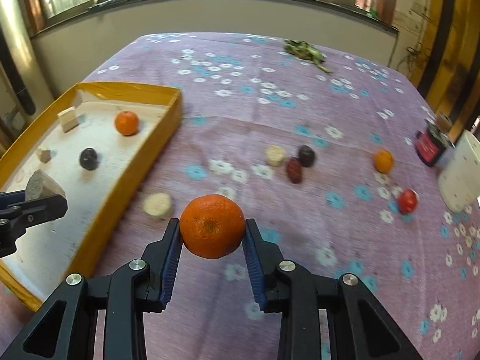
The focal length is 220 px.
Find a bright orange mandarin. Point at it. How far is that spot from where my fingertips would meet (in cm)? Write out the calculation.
Where the fingertips would meet: pixel (211, 228), depth ≈ 12.9 cm
Bright orange mandarin: pixel (212, 222), depth ≈ 10.3 cm
Forward = object depth - fingertip depth = 10.3 - 12.9 = -2.6 cm
Right of the fingertips ≈ 0.0 cm
Down from the fingertips ≈ -1.1 cm
Distance = √(forward² + right² + down²) = √((-2.6)² + 0.0² + (-1.1)²) = 2.8 cm
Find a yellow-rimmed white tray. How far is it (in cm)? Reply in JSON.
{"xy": [61, 247], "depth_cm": 18.2}
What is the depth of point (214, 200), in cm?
11.0
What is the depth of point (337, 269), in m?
0.15
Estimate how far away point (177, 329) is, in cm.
14.0
